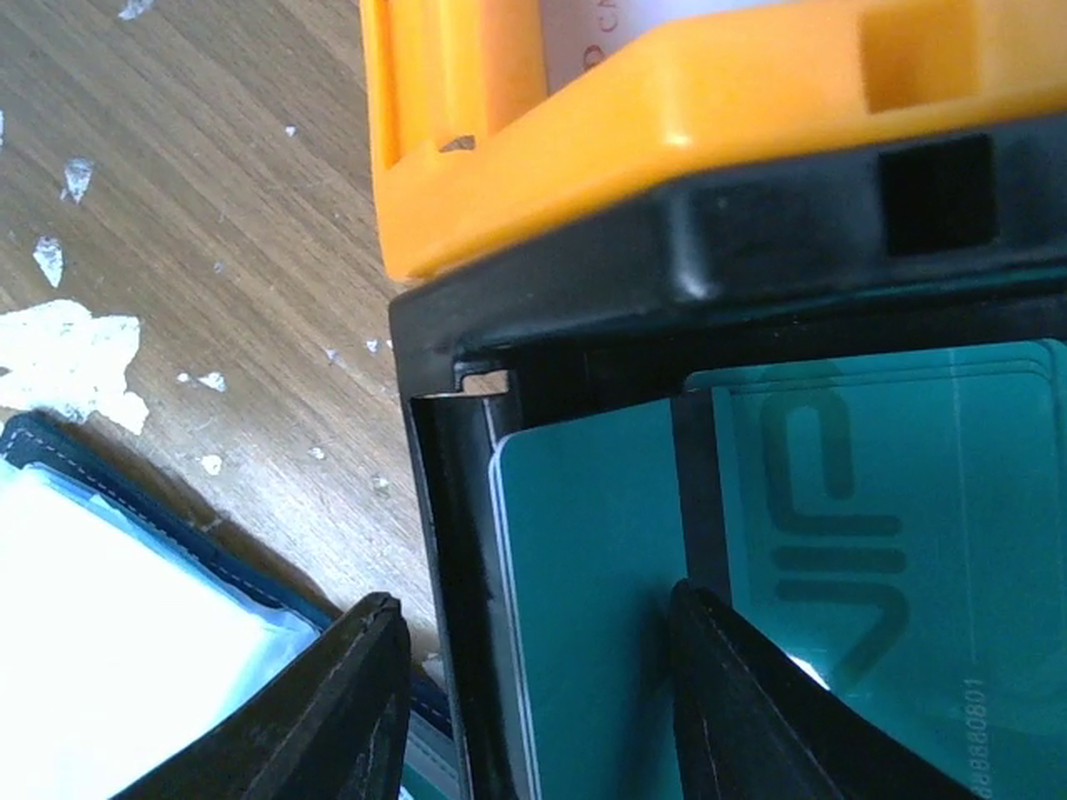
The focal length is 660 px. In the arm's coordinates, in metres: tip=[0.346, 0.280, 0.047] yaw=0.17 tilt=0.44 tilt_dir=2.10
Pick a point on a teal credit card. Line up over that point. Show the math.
Teal credit card: at (894, 487)
Spot straight below the gripper: (539, 626)
Offset right in the image ≈ 0.054 m
Offset up in the image ≈ 0.019 m
Image right, in the arm's axes = (cos(yaw), sin(yaw)) = (cos(0.17), sin(0.17)) = (0.986, 0.169)
Image up, in the arm's axes = (-sin(yaw), cos(yaw)) = (-0.169, 0.986)
Move = offset right * image right + offset up * image up = 0.054 * (0.986, 0.169) + 0.019 * (-0.169, 0.986) = (0.050, 0.028) m
New position = tip + move = (0.346, 0.280) + (0.050, 0.028) = (0.396, 0.308) m
Length of the move = sqrt(0.050^2 + 0.028^2) = 0.057 m
Already lined up (within 0.02 m)? 0.057 >= 0.02, so no
